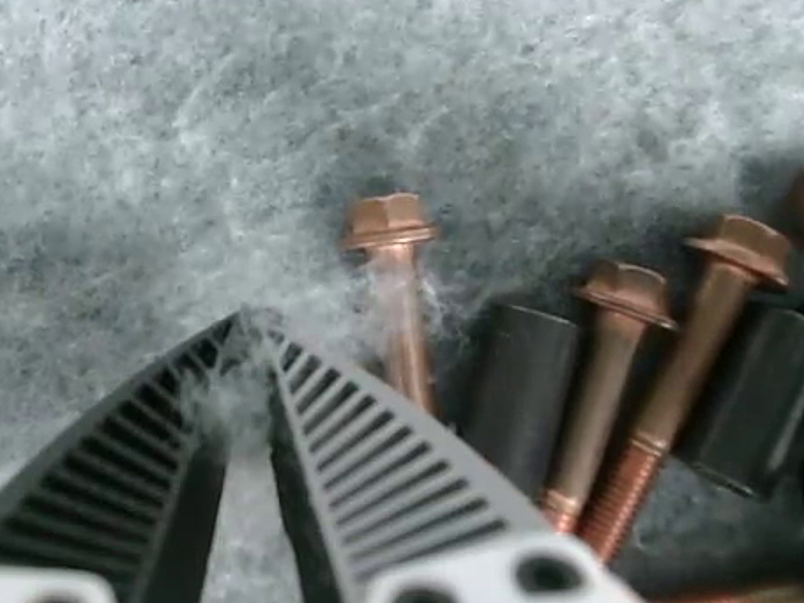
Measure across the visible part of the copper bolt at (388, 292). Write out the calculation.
True span ~ 3.4 cm
Endpoints: (387, 367), (390, 194)
Span in pixels = sqrt((390 - 387)**2 + (367 - 194)**2) = 173 px
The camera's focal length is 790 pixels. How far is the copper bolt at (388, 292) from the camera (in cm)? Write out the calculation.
Distance from the camera = focal length * true span / span in pixels = 790 * 3.4 / 173 = 15.5 cm
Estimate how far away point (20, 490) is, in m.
0.091
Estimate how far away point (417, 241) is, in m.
0.153
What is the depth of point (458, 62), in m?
0.164
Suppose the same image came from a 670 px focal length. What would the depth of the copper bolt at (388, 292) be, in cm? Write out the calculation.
Distance from the camera = focal length * true span / span in pixels = 670 * 3.4 / 173 = 13.2 cm
